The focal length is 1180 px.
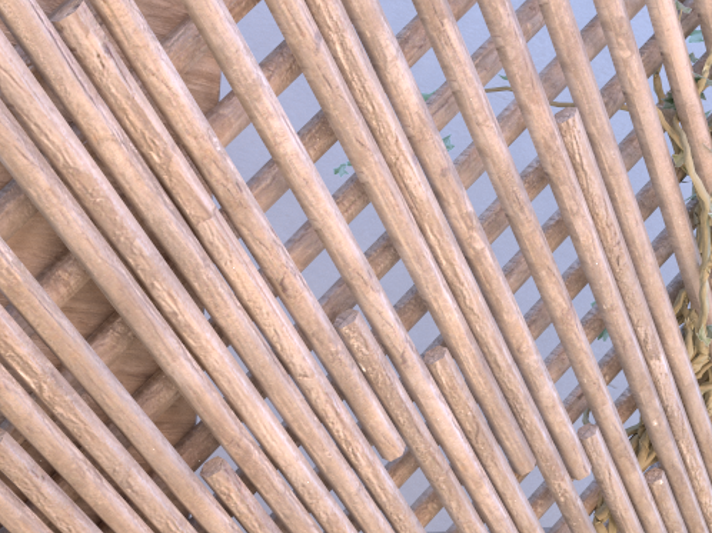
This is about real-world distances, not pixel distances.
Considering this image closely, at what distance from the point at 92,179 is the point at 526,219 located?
22.4 inches

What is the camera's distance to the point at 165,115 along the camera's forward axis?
52.2 inches

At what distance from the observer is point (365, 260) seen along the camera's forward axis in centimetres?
147

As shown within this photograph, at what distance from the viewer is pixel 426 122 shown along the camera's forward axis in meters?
1.49

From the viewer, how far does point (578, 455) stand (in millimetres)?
1721

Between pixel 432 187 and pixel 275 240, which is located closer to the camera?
pixel 275 240

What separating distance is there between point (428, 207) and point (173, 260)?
32cm

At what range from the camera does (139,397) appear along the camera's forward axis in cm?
139

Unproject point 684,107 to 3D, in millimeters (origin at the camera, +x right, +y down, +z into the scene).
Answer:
(441, -202, 1755)

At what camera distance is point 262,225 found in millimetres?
1379

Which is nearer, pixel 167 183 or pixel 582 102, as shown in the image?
pixel 167 183

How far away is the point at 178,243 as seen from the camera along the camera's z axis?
1.32 m

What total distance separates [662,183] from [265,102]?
63cm

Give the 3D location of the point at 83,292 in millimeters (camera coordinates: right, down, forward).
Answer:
(-285, 33, 1367)

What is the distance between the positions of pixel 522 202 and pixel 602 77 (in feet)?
6.58

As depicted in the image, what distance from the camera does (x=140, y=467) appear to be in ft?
4.34

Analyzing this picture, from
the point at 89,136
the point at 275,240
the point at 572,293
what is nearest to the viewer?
the point at 89,136

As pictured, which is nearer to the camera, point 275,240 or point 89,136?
point 89,136

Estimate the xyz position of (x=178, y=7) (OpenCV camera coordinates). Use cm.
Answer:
(-17, -23, 141)

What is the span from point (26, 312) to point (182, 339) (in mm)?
177

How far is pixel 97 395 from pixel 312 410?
267mm

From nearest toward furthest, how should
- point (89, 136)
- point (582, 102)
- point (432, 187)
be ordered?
point (89, 136), point (432, 187), point (582, 102)

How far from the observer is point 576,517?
68.7 inches
